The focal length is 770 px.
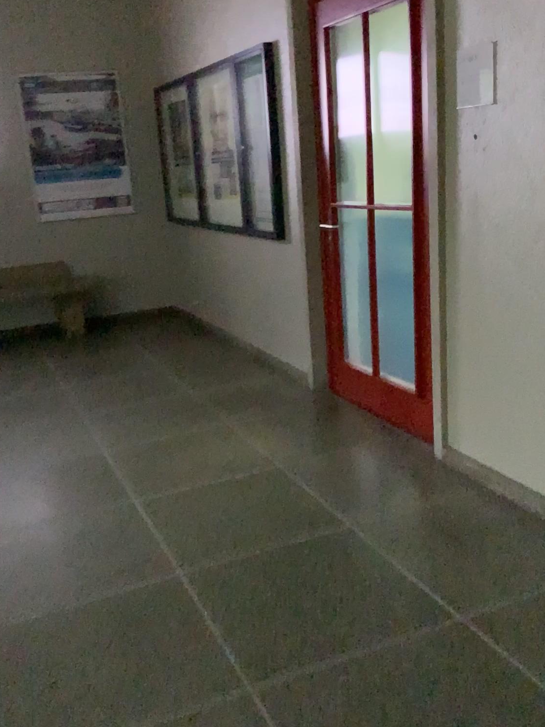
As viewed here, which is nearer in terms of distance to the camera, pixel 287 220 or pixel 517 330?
pixel 517 330

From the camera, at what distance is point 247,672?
218cm

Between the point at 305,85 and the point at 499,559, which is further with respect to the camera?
the point at 305,85

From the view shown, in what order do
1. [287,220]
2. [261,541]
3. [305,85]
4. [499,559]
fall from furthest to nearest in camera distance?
[287,220] > [305,85] > [261,541] > [499,559]

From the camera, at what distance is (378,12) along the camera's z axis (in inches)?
137

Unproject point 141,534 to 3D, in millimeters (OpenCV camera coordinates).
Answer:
(-515, 673, 3034)

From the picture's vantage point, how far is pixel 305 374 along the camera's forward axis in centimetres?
465

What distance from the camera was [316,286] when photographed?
4438 mm

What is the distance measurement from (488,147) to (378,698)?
1.96 m

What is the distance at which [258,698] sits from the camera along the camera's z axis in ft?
6.79

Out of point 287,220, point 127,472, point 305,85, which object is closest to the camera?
point 127,472

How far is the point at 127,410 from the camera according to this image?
4.52 m

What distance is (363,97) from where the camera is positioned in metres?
3.73

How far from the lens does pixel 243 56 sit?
187 inches

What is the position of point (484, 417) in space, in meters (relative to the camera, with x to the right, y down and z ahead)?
(0.87, 0.22, 3.22)

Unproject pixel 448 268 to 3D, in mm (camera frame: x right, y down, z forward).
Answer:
(734, -399, 3262)

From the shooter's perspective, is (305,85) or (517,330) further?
(305,85)

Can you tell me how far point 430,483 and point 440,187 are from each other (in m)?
1.22

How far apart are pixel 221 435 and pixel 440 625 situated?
1899 mm

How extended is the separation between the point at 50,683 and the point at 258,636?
61 cm

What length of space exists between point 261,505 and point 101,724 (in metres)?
1.32

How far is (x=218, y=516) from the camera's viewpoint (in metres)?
3.14

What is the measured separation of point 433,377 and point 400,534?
90 centimetres
